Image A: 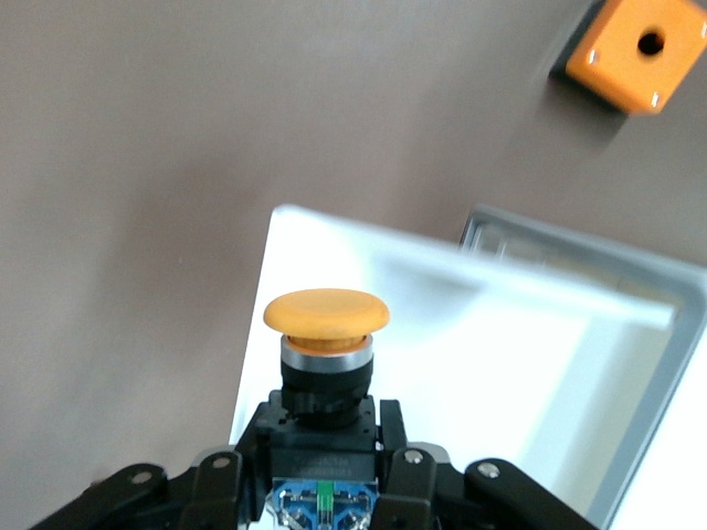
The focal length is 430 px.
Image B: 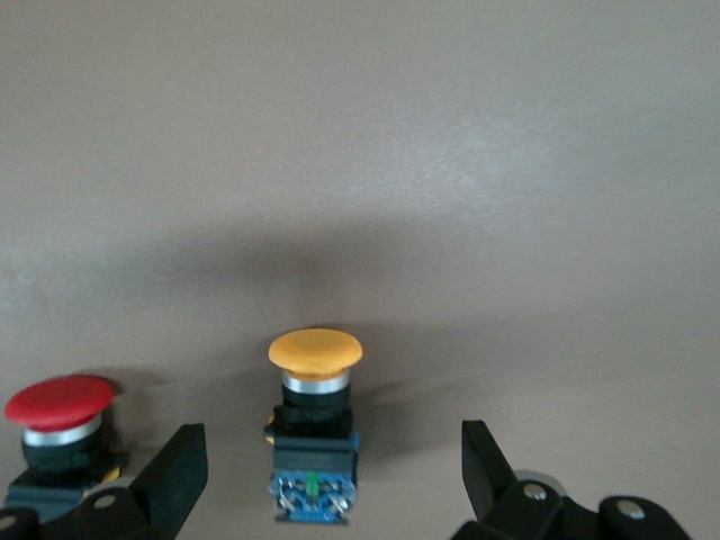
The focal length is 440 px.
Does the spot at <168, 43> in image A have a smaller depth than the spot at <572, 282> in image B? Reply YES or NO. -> NO
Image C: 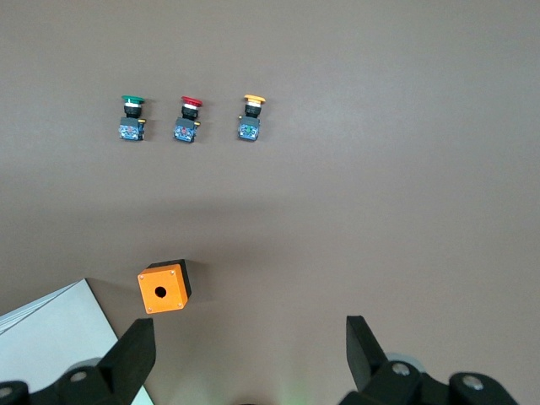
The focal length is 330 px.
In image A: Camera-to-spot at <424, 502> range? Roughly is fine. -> 9 centimetres
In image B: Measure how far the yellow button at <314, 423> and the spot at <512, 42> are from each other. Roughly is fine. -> 19 centimetres
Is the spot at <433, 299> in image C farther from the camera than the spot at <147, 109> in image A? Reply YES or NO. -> YES
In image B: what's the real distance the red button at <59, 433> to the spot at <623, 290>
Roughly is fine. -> 26 centimetres
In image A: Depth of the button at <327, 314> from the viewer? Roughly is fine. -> 13 centimetres
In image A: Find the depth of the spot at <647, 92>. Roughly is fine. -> 34 centimetres
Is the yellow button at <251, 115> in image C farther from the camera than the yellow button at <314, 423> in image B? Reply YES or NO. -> YES
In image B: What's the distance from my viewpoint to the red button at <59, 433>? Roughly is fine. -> 19 centimetres
